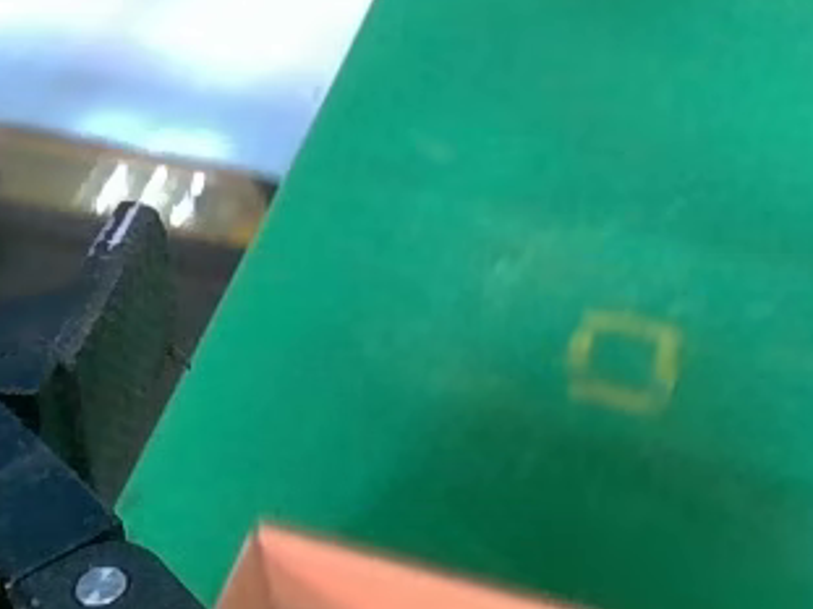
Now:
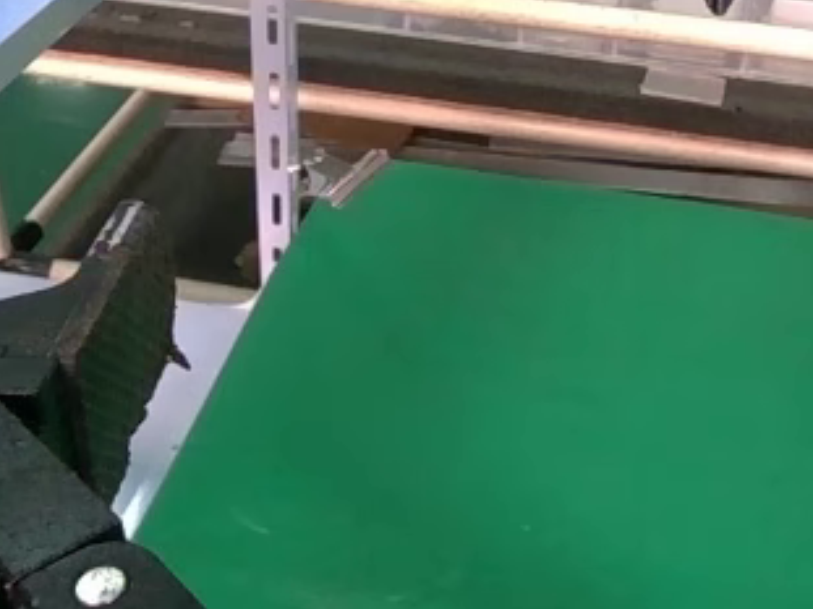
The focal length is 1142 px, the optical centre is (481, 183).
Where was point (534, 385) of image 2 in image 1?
[747, 15]
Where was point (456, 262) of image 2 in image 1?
out of view
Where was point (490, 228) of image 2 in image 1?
out of view
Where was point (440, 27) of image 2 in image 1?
out of view
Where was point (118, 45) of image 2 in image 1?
out of view
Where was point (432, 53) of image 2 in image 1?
out of view
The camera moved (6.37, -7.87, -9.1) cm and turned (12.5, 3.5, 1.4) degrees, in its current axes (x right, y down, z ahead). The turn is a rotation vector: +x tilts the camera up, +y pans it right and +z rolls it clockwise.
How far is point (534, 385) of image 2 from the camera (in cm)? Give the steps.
Same point in image 1: (747, 15)
Lens distortion: small
With the camera's turn undone = (747, 15) rotated by (-12.5, -3.5, -1.4) degrees = (671, 261)
Parallax in x = 671 - 534 = 137 px
Pixels from centre = 671 - 481 = 190 px
Depth = (focal length · move right - pixels from centre · move ahead) / parallax = (1142 · 6.37 - 190 · (-9.1)) / 137 = (7274.54 - (-1729)) / 137 = 9003.54 / 137 = 65.7 cm
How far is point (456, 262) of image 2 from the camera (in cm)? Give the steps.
Same point in image 1: out of view, so can't triangulate
Estimated depth ≈ 74.9 cm
